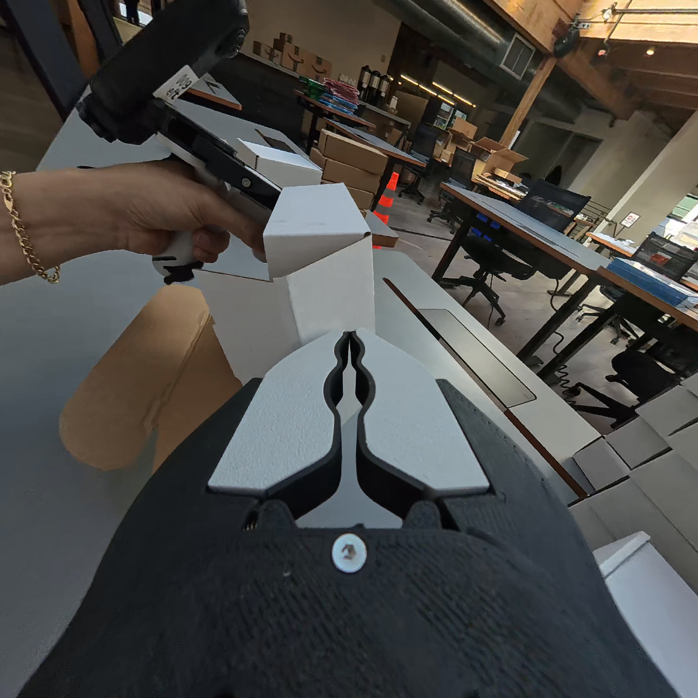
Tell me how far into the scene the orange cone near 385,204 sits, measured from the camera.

2331 mm

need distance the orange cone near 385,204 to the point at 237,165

2393 mm

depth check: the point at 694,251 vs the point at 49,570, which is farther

the point at 694,251

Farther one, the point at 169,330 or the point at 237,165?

the point at 169,330

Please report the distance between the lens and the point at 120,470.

231 mm

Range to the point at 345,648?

40 mm

